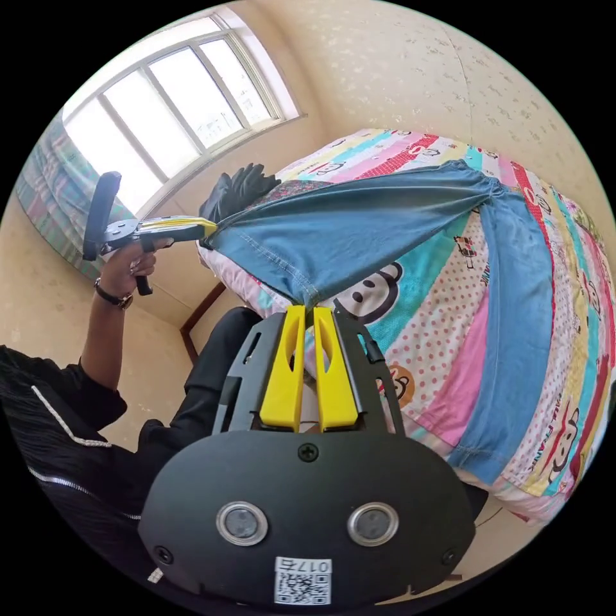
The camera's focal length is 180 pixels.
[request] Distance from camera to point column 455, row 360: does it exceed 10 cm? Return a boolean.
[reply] True
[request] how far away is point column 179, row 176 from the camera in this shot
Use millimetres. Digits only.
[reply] 838
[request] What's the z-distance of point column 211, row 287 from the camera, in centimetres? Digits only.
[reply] 142.0
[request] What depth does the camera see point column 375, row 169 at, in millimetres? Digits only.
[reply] 567
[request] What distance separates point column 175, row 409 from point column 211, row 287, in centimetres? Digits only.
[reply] 103.1
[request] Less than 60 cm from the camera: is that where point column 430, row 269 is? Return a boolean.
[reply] True
